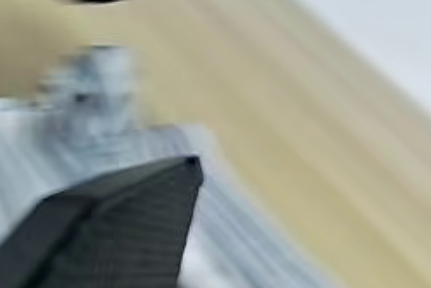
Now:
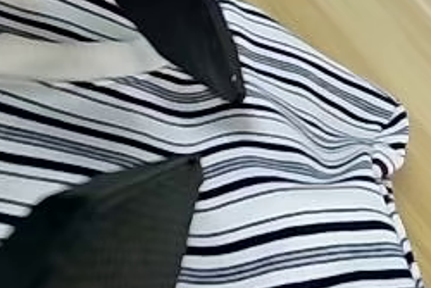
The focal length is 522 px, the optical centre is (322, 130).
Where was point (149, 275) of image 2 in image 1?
on the gripper
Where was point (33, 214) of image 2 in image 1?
on the gripper
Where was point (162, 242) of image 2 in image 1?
on the gripper
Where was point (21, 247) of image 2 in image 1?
on the gripper
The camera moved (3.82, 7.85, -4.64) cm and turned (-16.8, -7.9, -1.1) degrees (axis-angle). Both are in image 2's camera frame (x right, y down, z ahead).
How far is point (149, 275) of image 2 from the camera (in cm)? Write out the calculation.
Same point in image 1: it moves with the camera, so can't triangulate
Depth by eye ≈ 8.1 cm
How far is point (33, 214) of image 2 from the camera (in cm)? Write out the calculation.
Same point in image 1: it moves with the camera, so can't triangulate
Depth by eye ≈ 6.8 cm
